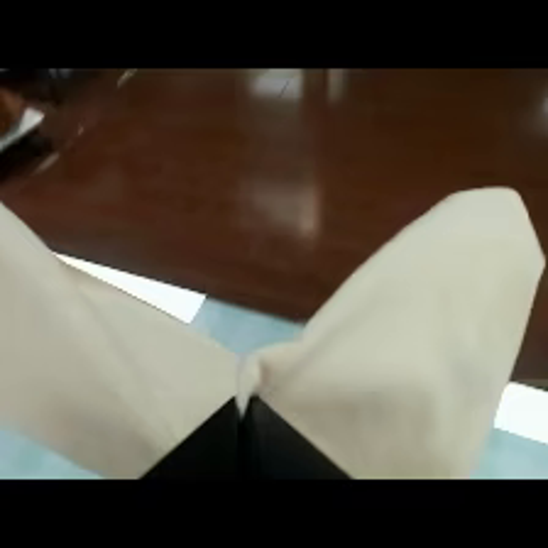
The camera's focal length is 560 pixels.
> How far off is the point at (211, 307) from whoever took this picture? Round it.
0.88 meters.
